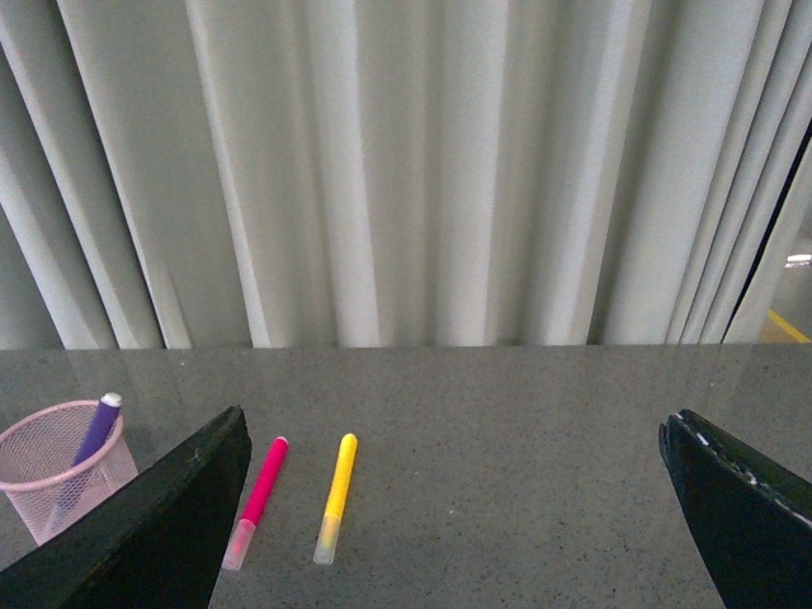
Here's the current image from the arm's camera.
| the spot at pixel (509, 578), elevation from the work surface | 0.000 m |
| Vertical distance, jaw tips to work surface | 0.290 m |
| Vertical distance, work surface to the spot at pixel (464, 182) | 0.210 m |
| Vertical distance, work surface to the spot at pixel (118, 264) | 0.125 m |
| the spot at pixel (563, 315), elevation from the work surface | 0.041 m |
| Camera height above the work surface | 0.358 m |
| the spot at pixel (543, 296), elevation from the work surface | 0.057 m |
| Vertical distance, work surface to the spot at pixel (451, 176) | 0.214 m |
